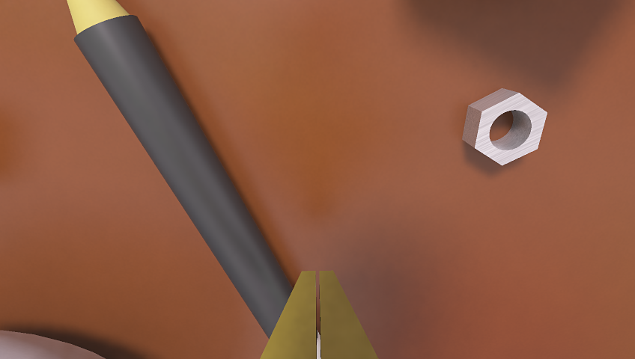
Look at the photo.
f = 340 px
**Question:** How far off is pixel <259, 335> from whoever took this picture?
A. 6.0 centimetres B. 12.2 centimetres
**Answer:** B. 12.2 centimetres

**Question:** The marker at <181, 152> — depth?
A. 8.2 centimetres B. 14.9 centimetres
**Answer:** A. 8.2 centimetres

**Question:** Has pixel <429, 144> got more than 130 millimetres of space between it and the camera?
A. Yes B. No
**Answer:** B. No

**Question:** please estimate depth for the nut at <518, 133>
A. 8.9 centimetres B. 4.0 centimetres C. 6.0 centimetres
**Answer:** A. 8.9 centimetres

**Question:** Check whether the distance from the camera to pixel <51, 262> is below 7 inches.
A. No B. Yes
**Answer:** B. Yes

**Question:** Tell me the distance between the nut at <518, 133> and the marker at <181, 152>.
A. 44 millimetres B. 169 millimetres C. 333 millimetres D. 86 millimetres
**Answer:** D. 86 millimetres

